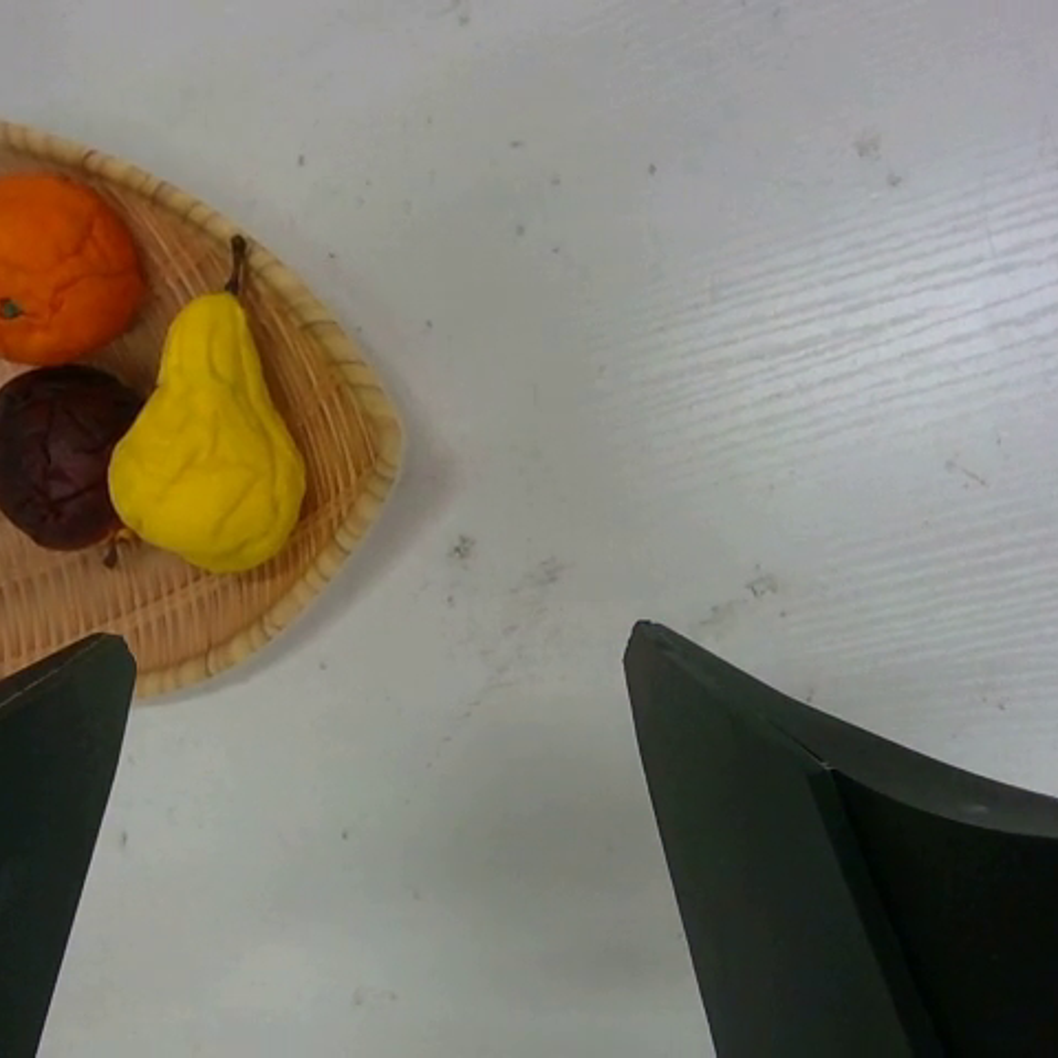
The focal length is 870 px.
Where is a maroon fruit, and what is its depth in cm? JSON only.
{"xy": [56, 424], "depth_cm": 30.0}
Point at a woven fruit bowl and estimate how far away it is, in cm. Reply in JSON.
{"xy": [16, 600], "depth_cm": 36.0}
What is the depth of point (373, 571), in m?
0.316
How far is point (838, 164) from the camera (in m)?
0.250
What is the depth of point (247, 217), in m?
0.337
